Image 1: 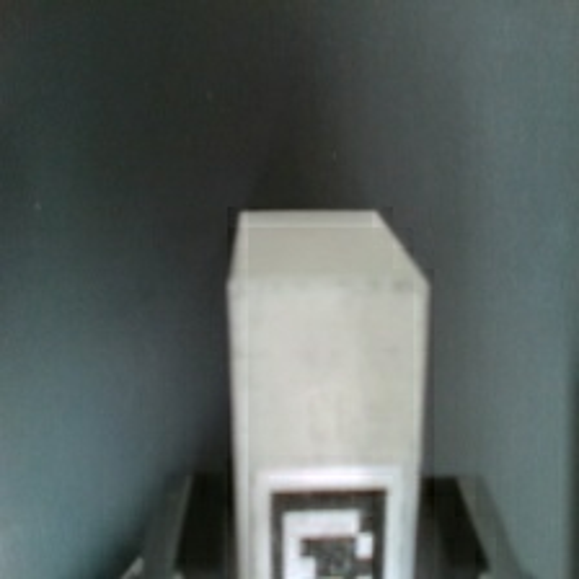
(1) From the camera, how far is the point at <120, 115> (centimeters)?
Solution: Approximately 8.4 centimetres
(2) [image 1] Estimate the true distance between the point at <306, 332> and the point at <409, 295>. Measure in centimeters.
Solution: Approximately 1.6 centimetres
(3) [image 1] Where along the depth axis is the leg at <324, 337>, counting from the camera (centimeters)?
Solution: Approximately 6.3 centimetres
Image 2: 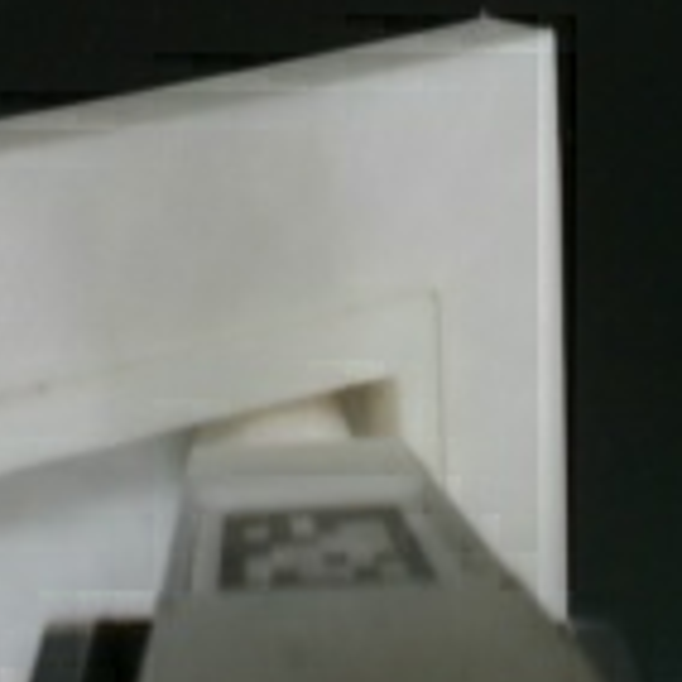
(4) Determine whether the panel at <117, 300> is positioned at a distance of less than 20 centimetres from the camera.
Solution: Yes
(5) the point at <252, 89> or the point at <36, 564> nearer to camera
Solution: The point at <252, 89>
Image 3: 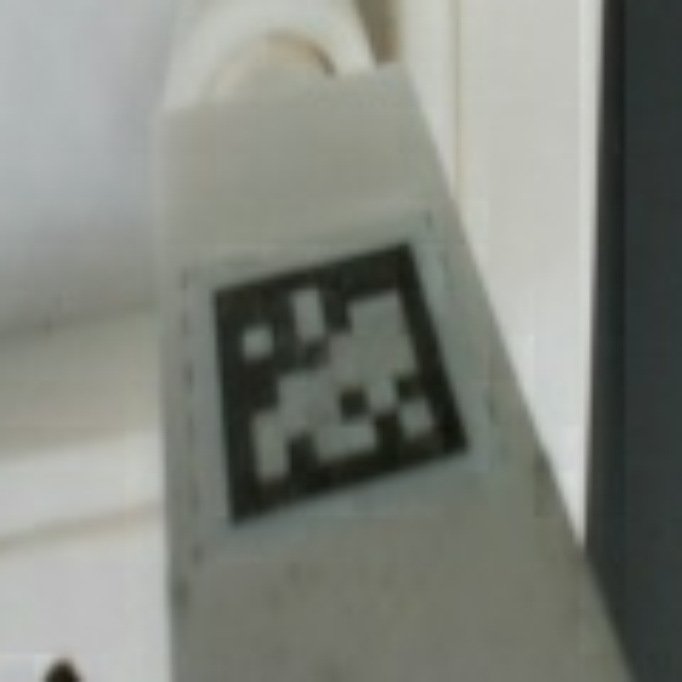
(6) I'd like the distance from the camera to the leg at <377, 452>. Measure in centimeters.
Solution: Approximately 7.5 centimetres
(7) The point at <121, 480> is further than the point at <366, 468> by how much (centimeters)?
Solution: Approximately 6.1 centimetres
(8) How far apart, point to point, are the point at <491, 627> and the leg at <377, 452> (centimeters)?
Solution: Approximately 1.5 centimetres
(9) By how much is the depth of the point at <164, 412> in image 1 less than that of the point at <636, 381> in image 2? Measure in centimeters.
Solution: 6.8 centimetres
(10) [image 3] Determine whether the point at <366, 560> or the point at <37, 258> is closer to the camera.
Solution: The point at <366, 560>
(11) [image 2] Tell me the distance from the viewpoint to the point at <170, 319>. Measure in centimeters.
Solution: Approximately 11.3 centimetres
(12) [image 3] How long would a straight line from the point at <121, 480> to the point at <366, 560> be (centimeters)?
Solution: Approximately 7.4 centimetres
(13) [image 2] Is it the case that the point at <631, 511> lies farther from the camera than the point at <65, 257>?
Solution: Yes
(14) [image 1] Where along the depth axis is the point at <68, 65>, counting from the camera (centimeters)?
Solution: Approximately 8.2 centimetres
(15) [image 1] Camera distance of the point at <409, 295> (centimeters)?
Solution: Approximately 6.2 centimetres
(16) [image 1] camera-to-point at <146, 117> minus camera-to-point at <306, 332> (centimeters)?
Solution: Approximately 2.2 centimetres
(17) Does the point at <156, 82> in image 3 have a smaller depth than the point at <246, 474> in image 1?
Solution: No
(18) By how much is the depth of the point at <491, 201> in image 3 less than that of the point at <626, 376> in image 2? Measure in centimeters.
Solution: 3.4 centimetres
